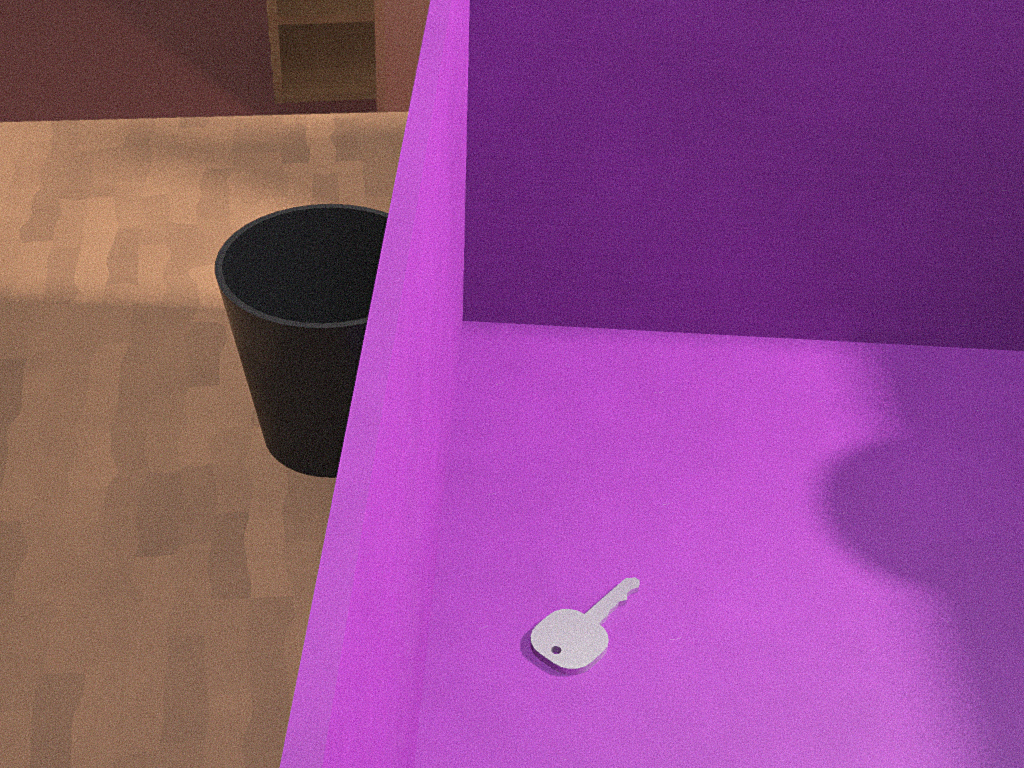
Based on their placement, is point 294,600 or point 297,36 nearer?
point 294,600

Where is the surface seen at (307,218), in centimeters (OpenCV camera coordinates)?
(-8.8, -7.1, 61.5)

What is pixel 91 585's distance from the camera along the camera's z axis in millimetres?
561

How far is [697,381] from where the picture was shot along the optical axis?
26.36 inches

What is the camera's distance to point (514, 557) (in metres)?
0.576

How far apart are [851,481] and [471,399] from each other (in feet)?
0.567

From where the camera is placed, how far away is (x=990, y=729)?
0.518 m

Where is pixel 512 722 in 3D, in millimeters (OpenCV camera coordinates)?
(0, 121, 512)

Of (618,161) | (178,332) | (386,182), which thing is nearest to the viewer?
(618,161)

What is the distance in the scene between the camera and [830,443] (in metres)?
0.639

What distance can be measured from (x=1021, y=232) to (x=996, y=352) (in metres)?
0.068

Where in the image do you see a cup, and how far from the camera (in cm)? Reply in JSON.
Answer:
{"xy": [295, 357], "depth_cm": 56.1}

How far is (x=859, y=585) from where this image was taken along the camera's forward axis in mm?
571

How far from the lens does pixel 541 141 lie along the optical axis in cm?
63.6

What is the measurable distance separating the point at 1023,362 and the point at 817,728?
261 mm

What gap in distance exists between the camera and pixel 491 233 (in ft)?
2.189

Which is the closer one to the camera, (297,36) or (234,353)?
(234,353)

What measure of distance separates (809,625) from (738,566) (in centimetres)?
3.9
